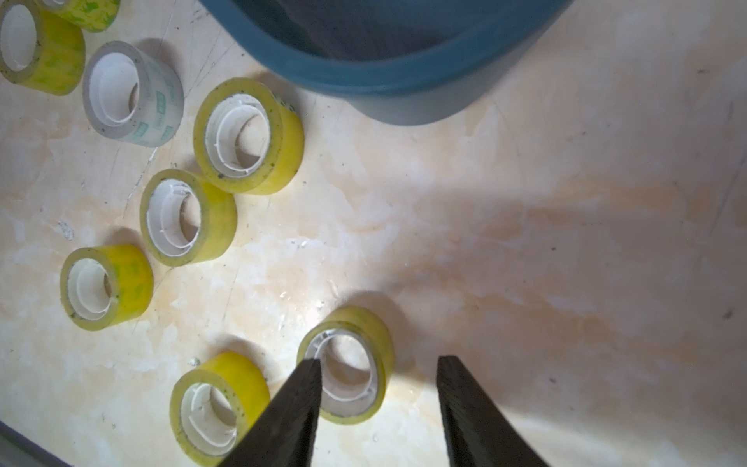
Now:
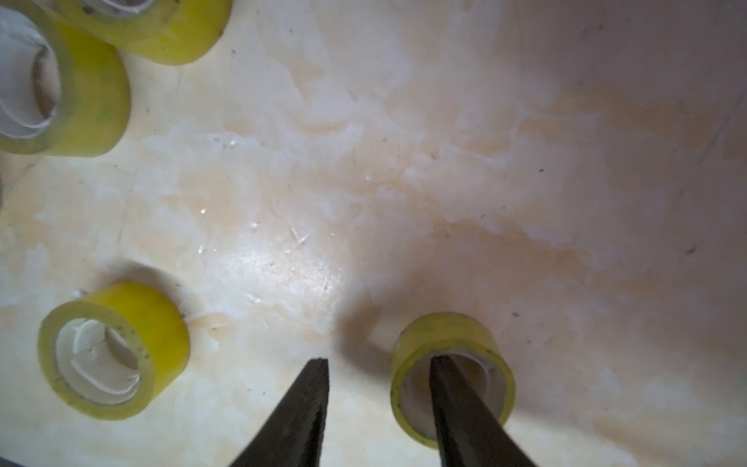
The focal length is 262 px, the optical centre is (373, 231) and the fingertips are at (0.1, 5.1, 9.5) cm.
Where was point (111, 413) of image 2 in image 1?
[214, 462]
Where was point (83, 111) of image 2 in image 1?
[212, 234]
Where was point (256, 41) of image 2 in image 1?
[320, 173]
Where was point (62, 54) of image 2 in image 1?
[203, 201]
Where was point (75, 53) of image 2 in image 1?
[210, 199]
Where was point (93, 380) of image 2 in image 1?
[202, 434]
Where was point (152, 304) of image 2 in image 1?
[245, 370]
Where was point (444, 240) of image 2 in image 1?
[475, 311]
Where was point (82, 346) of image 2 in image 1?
[196, 405]
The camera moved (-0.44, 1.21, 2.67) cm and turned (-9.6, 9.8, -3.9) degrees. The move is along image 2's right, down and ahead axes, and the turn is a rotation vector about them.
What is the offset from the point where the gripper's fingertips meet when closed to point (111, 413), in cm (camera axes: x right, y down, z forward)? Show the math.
In image 1: (214, 462)
Lens distortion: small
Without the rotation = (214, 462) rotated by (9.6, -9.8, 3.9) degrees = (156, 404)
Parallax in x = 156 - 111 = 45 px
Pixels from centre = 156 - 373 = -217 px
Depth = (focal length × move right - pixels from centre × move ahead) / parallax = (262 × (-0.44) - (-217) × 2.67) / 45 = (-115.28 - (-579.39)) / 45 = 464.11 / 45 = 10.3 cm
Right of the camera ≈ -10.3 cm
Down from the camera ≈ 6.7 cm
Offset = (right, down, depth) - fingertips = (-10.3, 6.7, 10.3) - (0.1, 5.1, 9.5) = (-10.4, 1.6, 0.8) cm
Would closing now pinch that exact spot? no
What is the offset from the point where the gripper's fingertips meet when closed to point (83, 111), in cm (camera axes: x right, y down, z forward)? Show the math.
In image 1: (212, 234)
Lens distortion: small, but non-square pixels can throw off triangulation
Estimated depth ≈ 8.7 cm
Right of the camera ≈ -9.6 cm
Down from the camera ≈ -3.7 cm
Offset = (right, down, depth) - fingertips = (-9.6, -3.7, 8.7) - (0.1, 5.1, 9.5) = (-9.7, -8.8, -0.8) cm
Would closing now pinch that exact spot? no
